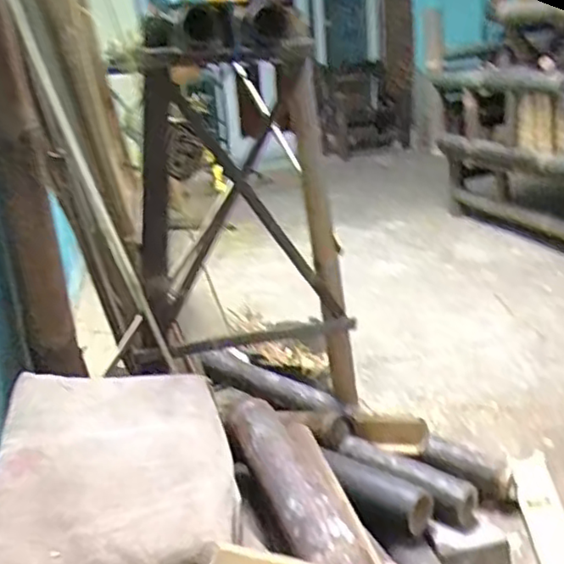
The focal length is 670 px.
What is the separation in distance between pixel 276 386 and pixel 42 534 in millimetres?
775

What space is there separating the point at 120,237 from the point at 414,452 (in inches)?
25.36

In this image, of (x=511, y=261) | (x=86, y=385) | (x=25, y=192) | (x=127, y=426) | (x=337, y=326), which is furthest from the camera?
(x=511, y=261)

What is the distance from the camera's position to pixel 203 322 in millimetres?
1863

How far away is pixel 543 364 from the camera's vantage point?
1715mm

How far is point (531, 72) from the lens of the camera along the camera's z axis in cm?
225.4

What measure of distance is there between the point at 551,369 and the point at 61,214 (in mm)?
1221

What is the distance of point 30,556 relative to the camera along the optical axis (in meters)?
0.76

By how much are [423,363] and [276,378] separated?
476 mm

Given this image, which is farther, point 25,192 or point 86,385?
point 25,192

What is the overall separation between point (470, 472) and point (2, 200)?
3.136ft

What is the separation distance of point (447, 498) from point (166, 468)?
1.579 ft

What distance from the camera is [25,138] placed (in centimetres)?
109.2

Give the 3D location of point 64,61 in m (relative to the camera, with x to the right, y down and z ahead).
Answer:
(-0.372, -0.378, 1.168)

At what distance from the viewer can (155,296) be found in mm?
1219

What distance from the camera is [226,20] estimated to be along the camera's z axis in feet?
3.84

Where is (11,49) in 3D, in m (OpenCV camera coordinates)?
(-0.414, -0.355, 1.043)

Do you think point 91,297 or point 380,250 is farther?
point 380,250

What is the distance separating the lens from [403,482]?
1112 mm

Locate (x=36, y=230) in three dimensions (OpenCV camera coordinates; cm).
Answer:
(-44.8, -9.4, 123.2)

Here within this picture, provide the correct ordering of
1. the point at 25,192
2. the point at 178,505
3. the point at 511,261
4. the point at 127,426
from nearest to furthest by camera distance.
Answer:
the point at 178,505
the point at 127,426
the point at 25,192
the point at 511,261

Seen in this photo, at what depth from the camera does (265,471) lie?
3.291ft

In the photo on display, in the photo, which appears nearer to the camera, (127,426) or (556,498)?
(127,426)
